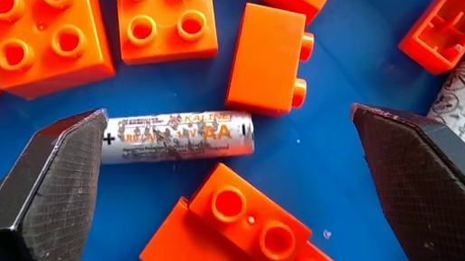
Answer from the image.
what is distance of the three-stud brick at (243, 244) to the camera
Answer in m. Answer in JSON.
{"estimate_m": 0.10}
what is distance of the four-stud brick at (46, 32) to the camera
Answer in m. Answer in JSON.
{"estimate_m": 0.11}
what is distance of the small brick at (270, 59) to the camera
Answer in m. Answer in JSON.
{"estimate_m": 0.11}
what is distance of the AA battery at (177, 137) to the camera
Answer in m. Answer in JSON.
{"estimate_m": 0.11}
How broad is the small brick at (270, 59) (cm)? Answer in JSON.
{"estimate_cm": 2}
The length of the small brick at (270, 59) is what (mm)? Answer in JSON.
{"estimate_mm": 33}
